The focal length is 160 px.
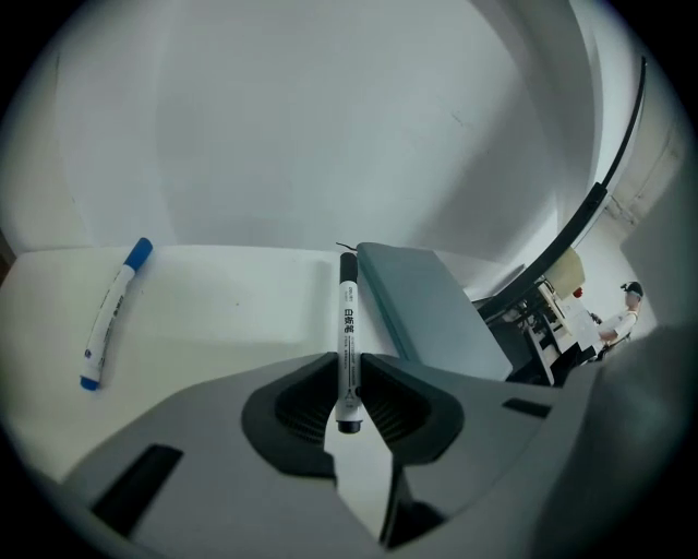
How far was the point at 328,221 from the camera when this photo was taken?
399 mm

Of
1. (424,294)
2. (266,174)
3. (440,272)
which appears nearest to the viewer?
(424,294)

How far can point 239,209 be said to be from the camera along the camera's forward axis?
30.2cm

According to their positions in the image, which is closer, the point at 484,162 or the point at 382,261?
the point at 382,261

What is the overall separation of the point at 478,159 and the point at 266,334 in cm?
62.6

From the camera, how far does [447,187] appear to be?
15.94 inches

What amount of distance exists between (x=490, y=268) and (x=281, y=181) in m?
1.439

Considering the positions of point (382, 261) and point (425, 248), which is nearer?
point (382, 261)

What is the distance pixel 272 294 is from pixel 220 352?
0.217 feet

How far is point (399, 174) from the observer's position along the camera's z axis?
0.346m

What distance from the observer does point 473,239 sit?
663 mm

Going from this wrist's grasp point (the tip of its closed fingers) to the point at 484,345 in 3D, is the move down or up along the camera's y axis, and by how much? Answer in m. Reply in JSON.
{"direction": "down", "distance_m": 0.034}

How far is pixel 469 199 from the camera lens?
1.510 ft

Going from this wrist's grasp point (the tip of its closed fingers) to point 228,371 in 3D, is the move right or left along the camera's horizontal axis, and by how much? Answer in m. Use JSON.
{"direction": "left", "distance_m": 0.092}

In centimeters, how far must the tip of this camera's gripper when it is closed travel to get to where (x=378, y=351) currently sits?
4.5

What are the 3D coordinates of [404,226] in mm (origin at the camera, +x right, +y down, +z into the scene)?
(174, -153, 487)

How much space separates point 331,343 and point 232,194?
0.340 m

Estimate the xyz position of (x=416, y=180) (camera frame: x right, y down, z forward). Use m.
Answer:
(0.173, -0.241, 0.368)

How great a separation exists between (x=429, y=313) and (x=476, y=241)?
0.779 metres

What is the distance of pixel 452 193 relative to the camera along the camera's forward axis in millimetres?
427

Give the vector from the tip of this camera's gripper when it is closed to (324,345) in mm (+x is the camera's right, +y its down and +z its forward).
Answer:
(-28, 6, 22)

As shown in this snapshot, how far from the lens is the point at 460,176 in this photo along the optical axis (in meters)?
0.382

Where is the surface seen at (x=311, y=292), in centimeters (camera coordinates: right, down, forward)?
(-3.7, 1.7, 16.4)

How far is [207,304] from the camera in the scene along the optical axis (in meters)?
0.115

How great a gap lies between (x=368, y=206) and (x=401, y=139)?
17.6 centimetres

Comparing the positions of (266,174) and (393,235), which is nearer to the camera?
(266,174)

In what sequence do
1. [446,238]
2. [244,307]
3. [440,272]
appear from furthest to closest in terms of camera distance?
[446,238] → [440,272] → [244,307]
